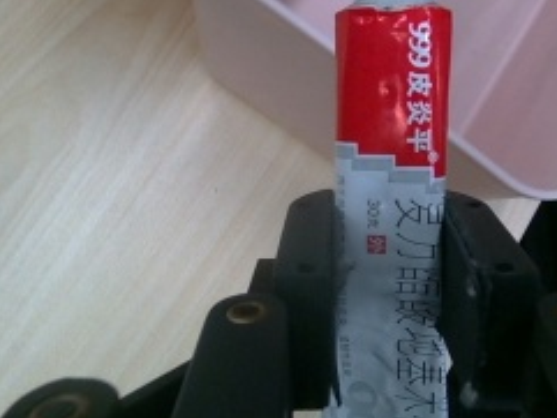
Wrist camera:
Where in the image do you see the tube, and how far from the camera (in centimetres)? Answer 'can't see it' if you can't see it.
(x=391, y=142), 9.1 centimeters
